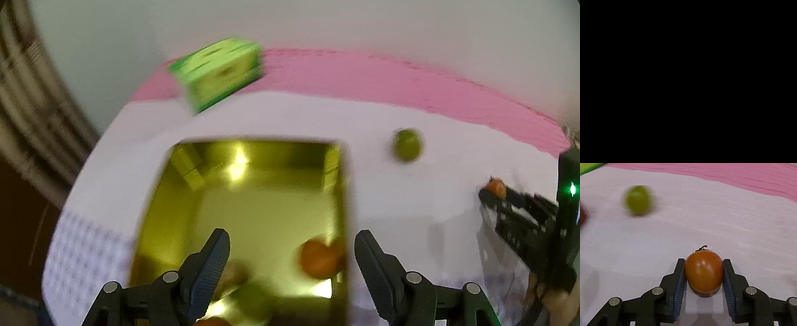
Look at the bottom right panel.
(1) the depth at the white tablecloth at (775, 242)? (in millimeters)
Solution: 144 millimeters
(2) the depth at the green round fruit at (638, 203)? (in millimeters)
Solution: 154 millimeters
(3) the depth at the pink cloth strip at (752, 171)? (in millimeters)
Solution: 242 millimeters
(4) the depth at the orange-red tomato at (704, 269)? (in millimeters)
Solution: 98 millimeters
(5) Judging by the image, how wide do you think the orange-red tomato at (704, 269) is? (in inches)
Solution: 1.2 inches
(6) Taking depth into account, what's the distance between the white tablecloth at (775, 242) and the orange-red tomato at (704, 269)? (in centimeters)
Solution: 9.1 centimeters
